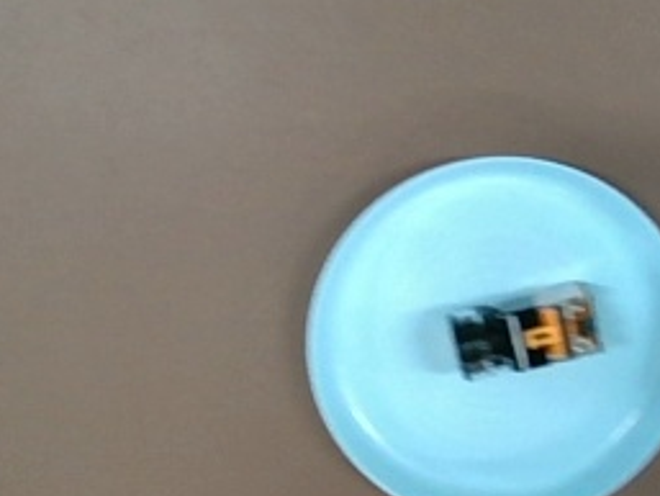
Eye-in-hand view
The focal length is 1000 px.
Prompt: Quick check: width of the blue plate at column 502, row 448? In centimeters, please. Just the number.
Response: 18.6

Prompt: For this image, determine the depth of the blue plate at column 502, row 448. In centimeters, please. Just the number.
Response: 50.7

